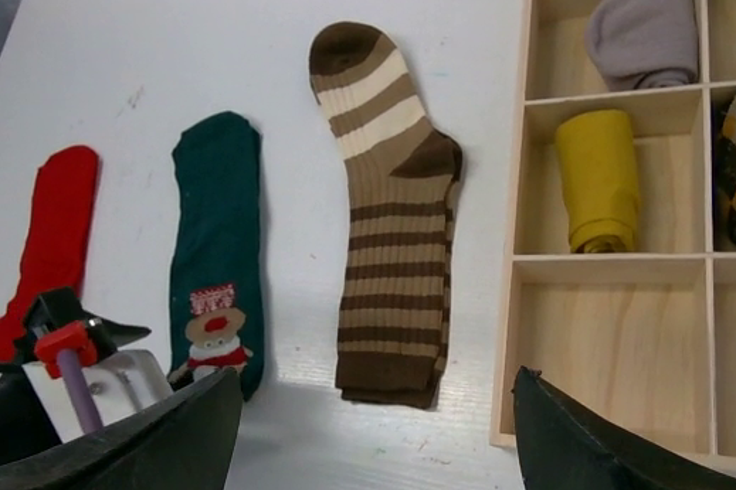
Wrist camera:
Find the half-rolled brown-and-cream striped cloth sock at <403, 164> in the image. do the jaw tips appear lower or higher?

lower

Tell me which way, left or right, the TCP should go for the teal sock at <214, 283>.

left

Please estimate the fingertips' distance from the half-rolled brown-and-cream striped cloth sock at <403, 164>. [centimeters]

31.0 cm

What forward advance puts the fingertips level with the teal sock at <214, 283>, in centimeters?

22.8 cm

